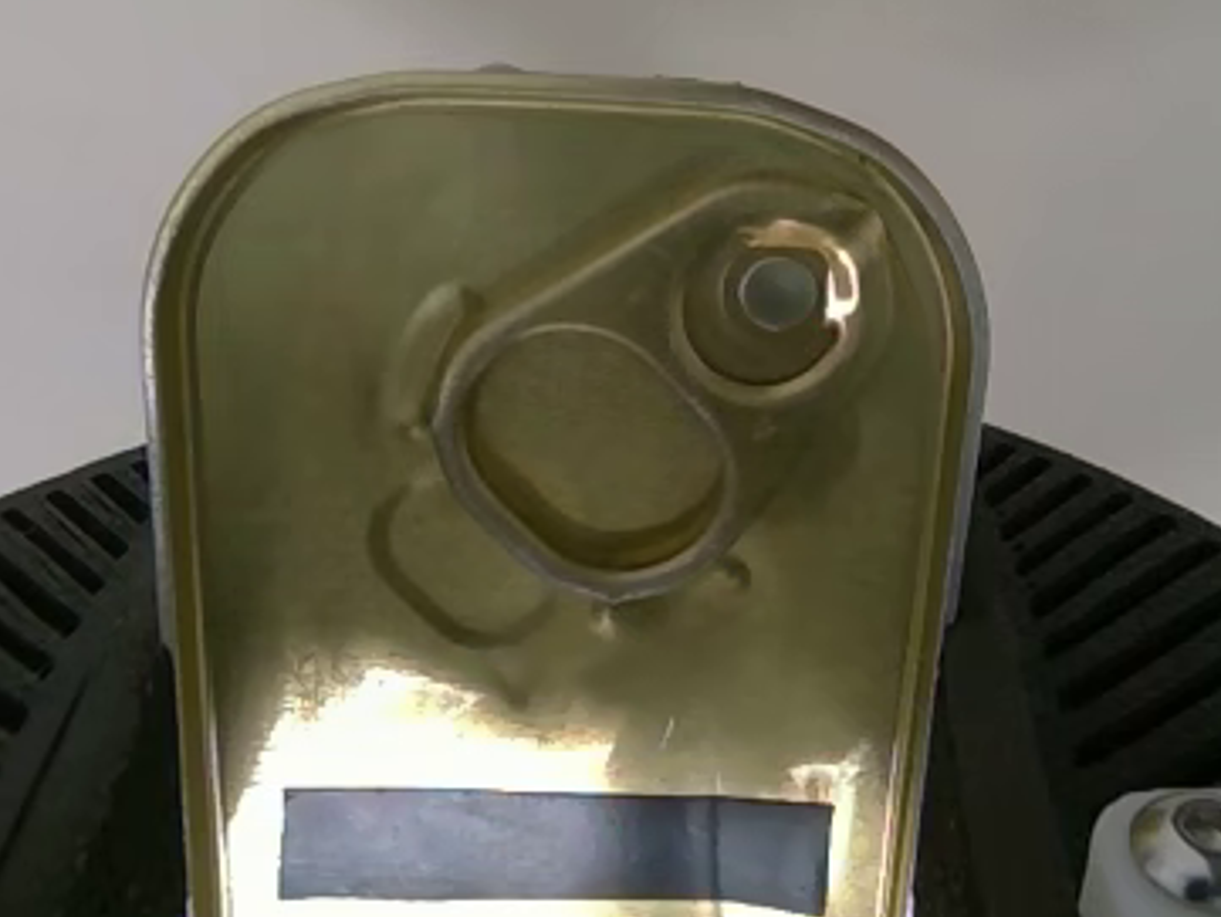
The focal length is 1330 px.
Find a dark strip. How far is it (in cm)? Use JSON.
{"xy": [553, 847], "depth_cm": 9.3}
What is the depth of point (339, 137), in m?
0.084
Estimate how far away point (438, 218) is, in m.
0.085
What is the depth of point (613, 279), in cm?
8.6
